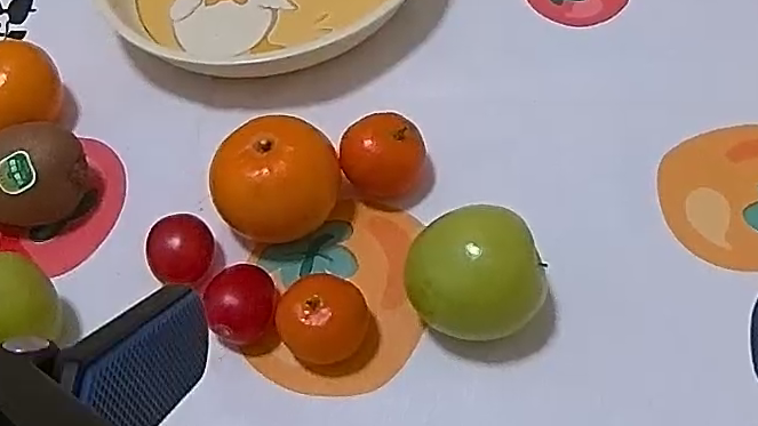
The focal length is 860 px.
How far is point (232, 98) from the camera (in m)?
0.435
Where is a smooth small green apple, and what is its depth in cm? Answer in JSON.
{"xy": [0, 306], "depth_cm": 30.5}
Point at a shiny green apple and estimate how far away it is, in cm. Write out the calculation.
Position in the image: (472, 272)
Edges: (450, 211), (497, 341)
Span in the image = √((497 - 450)² + (341 - 211)²) = 138 px
Real span ≈ 5.4 cm
Depth = focal length × real span / span in the image = 860 × 5.4 / 138 = 33.7 cm
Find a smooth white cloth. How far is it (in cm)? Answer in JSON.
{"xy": [575, 98], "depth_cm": 43.3}
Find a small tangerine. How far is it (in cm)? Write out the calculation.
Position in the image: (383, 158)
Edges: (357, 120), (411, 195)
Span in the image = √((411 - 357)² + (195 - 120)²) = 92 px
Real span ≈ 4.2 cm
Depth = focal length × real span / span in the image = 860 × 4.2 / 92 = 39.3 cm
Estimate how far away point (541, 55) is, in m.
0.454
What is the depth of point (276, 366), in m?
0.338
